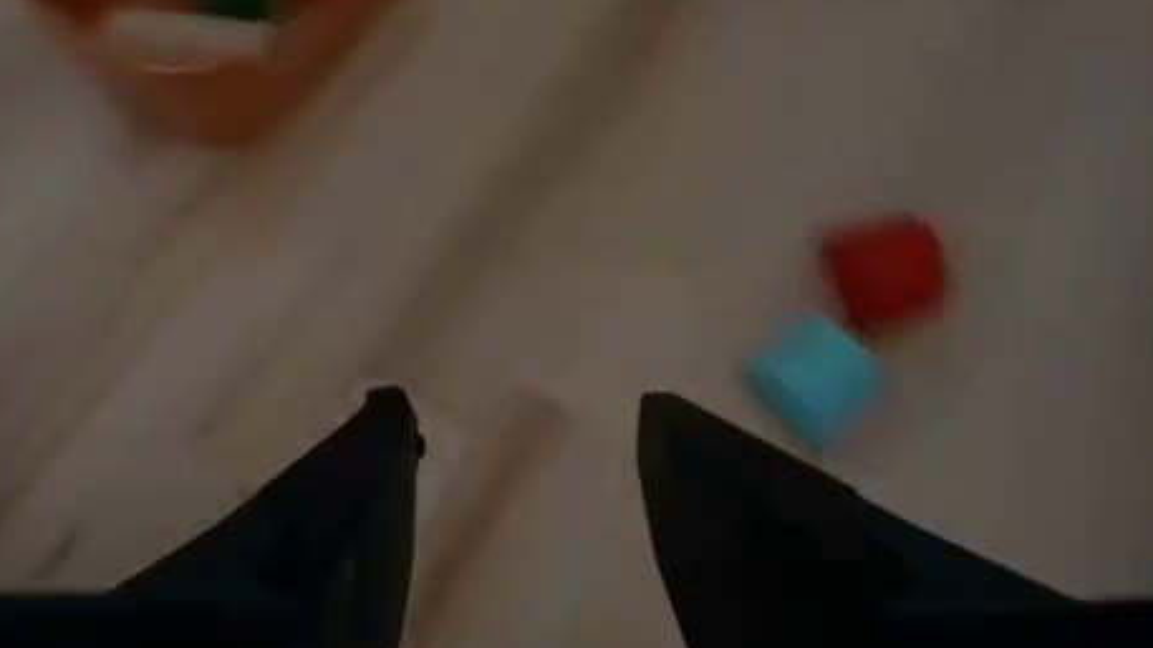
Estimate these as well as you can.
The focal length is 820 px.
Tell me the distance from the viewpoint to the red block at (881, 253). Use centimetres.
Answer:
~27.8 centimetres.
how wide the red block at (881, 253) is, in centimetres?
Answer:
~3.7 centimetres.
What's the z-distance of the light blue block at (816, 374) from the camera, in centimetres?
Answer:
~26.2 centimetres.
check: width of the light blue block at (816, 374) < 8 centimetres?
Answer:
Yep.
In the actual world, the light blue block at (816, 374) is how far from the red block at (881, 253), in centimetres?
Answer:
~5.2 centimetres.
